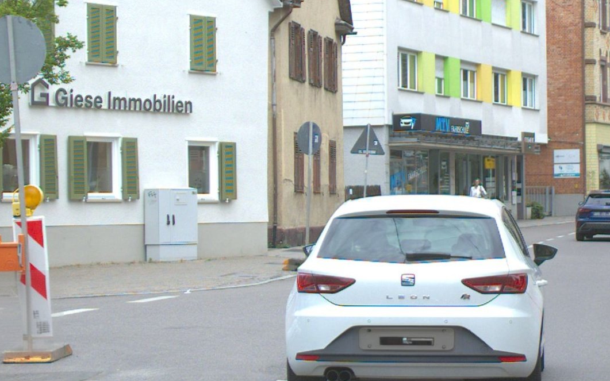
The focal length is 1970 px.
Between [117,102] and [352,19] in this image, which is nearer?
[117,102]

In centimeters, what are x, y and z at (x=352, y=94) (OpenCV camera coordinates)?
(127, -259, 5337)

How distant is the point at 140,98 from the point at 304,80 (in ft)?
33.3

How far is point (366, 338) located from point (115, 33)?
2520cm

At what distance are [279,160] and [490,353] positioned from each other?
28868 mm

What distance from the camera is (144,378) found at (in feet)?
51.1

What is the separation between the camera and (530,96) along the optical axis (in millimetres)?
76914

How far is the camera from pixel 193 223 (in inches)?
1502

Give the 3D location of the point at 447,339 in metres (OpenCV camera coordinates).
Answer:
(0.89, 0.92, 12.26)

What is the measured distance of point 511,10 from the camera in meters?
75.3

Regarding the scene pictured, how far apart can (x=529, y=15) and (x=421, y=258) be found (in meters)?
65.5

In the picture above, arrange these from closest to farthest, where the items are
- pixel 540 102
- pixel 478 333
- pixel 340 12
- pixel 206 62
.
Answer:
pixel 478 333 → pixel 206 62 → pixel 340 12 → pixel 540 102

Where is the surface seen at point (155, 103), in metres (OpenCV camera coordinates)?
(-2.88, -1.67, 37.92)

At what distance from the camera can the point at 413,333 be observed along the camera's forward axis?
40.5 ft

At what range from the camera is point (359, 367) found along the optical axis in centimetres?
1245

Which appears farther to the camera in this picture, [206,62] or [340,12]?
[340,12]

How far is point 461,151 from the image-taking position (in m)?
70.6

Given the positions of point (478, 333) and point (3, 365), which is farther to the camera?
point (3, 365)

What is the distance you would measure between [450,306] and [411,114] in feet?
172

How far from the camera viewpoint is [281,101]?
135 feet

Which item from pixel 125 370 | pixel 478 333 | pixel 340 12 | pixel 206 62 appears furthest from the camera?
pixel 340 12

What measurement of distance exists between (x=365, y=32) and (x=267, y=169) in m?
14.4

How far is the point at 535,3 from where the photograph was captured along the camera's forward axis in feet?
255
